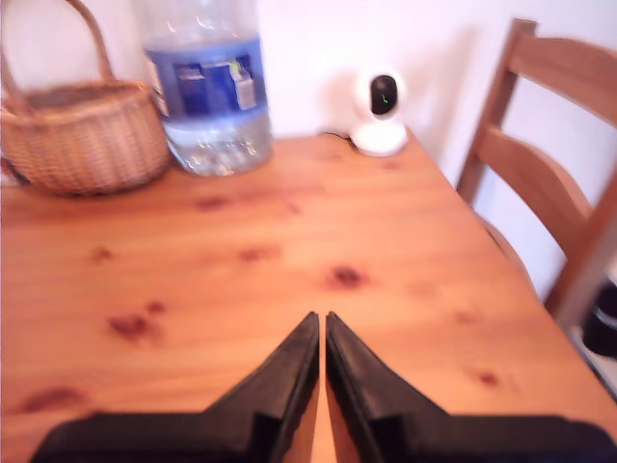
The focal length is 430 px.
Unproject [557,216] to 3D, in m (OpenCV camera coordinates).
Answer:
(0.272, -0.019, 0.492)

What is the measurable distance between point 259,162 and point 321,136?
14.4cm

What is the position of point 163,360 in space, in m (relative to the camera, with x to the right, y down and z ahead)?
(-0.119, 0.099, 0.343)

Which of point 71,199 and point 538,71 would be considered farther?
point 71,199

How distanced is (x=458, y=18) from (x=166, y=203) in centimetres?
51.1

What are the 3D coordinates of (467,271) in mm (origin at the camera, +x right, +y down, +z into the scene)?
(143, 35, 411)

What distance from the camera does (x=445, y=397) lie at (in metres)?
0.297

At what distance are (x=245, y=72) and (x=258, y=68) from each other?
2.9cm

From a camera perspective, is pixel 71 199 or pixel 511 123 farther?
pixel 511 123

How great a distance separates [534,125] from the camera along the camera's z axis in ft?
2.565

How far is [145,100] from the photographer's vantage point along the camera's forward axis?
23.38 inches

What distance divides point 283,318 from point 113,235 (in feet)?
0.854

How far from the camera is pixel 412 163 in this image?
0.628 meters

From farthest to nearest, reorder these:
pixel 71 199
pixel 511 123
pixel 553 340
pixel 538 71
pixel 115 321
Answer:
pixel 511 123
pixel 71 199
pixel 538 71
pixel 115 321
pixel 553 340

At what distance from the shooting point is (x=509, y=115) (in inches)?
30.15

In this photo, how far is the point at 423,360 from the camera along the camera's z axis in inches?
12.81

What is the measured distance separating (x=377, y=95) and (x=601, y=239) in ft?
1.102

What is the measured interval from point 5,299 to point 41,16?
0.428 metres

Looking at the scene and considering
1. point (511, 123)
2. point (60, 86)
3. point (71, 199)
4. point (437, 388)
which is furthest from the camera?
point (511, 123)

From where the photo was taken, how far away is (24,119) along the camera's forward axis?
1.726 ft

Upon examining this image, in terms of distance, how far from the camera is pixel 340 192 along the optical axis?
1.864 ft

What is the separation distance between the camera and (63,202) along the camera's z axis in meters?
0.596

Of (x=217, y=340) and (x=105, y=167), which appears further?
(x=105, y=167)
